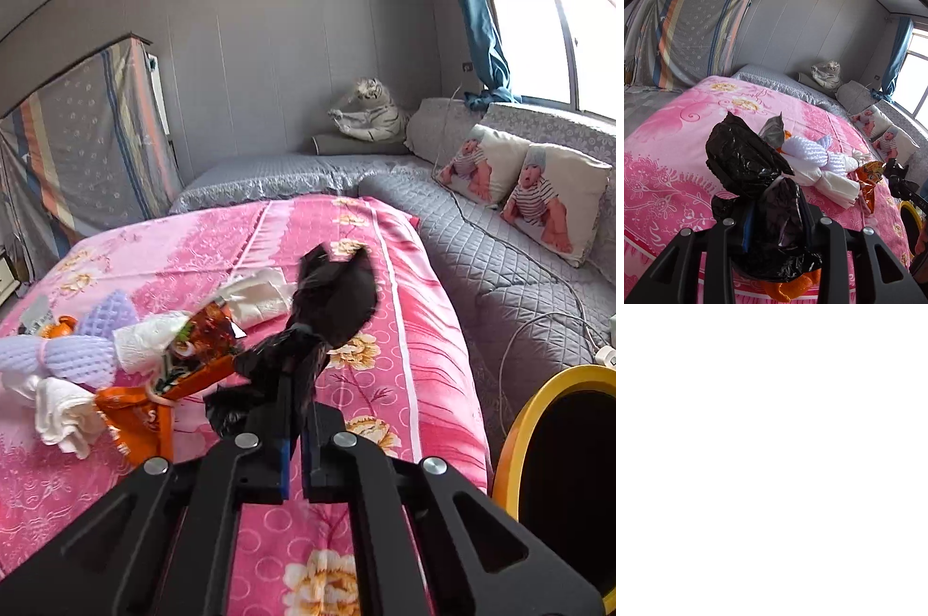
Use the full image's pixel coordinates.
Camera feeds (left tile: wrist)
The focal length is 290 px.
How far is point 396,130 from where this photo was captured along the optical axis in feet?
5.853

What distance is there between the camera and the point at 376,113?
1712mm

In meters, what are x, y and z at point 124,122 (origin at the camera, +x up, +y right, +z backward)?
(1.210, -1.165, -1.314)

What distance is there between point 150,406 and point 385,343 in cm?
17.7

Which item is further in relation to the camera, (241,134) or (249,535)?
(241,134)

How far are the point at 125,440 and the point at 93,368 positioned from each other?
7.8cm

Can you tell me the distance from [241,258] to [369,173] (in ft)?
3.949

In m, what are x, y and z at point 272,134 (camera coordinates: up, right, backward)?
(1.359, -0.269, -1.970)

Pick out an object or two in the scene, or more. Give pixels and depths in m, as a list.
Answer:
- yellow-rimmed bin (527, 426): 0.173 m
- orange snack wrapper (195, 360): 0.163 m

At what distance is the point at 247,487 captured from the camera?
0.206 feet

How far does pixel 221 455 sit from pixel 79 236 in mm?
2447

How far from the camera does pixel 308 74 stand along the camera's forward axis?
169.9 centimetres

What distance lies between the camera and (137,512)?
0.145ft

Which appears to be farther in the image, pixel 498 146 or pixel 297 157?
pixel 297 157

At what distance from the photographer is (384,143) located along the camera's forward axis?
180.0 centimetres

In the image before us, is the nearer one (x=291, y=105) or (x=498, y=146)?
(x=498, y=146)

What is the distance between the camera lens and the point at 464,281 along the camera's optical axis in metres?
0.561

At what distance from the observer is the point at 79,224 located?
5.381 feet
